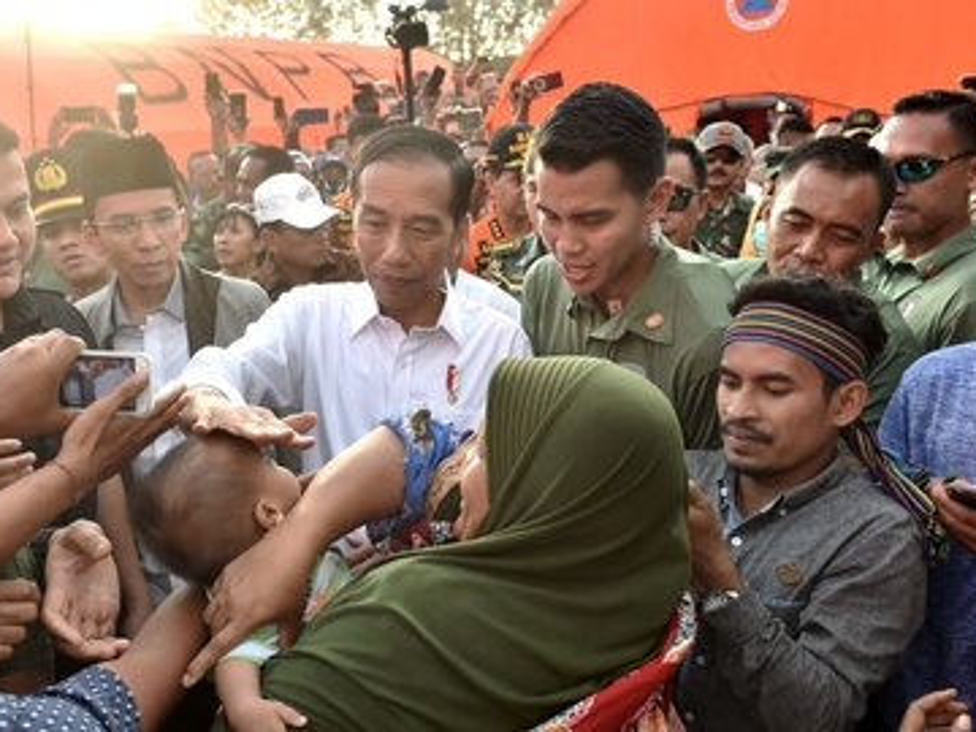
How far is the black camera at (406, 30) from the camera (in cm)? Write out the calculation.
Endpoints: (406, 5), (406, 50)
Actual size ~ 28.9 cm
Apparent size = 50 - 5 = 45 px
Focal length ~ 1140 px
Distance = focal length * actual size / apparent size = 1140 * 28.9 / 45 = 732.1 cm
